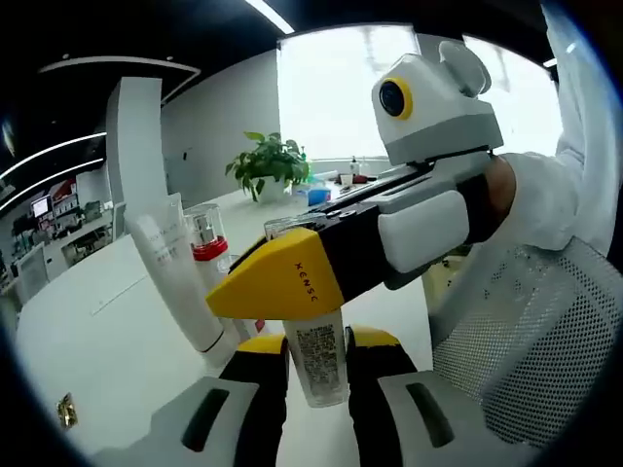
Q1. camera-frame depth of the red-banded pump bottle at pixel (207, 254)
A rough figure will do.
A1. 7 inches.

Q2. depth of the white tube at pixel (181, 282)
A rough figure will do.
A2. 6 inches.

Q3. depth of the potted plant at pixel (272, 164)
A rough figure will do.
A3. 34 inches.

